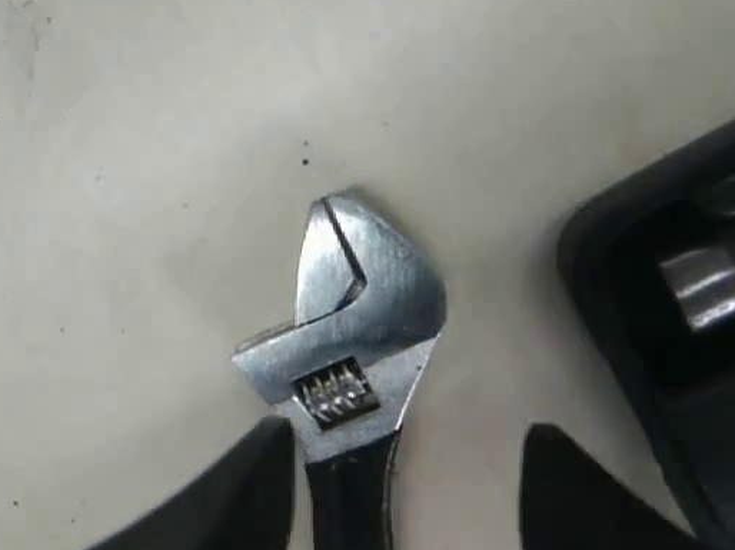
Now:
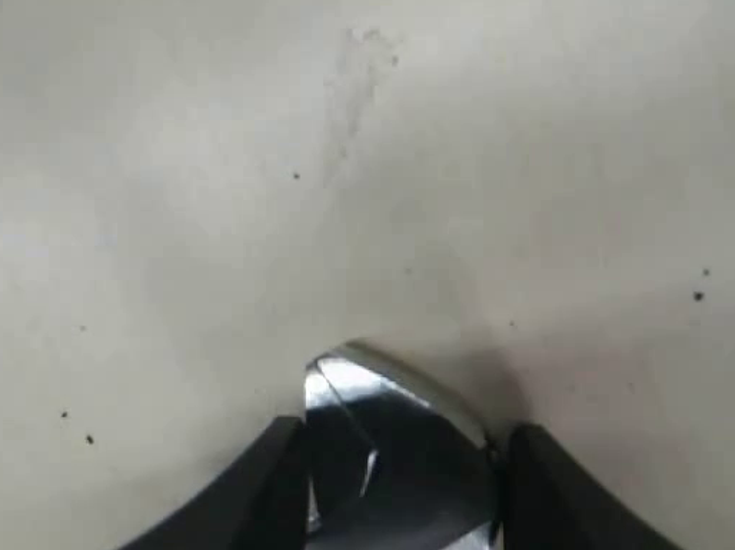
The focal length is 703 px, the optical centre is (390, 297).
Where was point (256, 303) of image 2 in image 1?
out of view
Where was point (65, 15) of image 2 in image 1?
out of view
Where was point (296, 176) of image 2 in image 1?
out of view
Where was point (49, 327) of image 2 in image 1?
out of view
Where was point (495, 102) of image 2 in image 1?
[121, 43]
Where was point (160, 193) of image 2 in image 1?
out of view
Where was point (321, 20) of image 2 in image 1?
out of view
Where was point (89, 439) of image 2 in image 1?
out of view
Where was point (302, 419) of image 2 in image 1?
on the gripper
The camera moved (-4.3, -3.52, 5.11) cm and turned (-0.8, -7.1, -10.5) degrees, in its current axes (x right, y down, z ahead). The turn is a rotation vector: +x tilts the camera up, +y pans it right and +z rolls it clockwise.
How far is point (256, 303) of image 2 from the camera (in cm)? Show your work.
In image 1: out of view, so can't triangulate
Estimated depth ~ 11.8 cm
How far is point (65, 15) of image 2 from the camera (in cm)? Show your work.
In image 1: out of view, so can't triangulate
Estimated depth ~ 11.2 cm
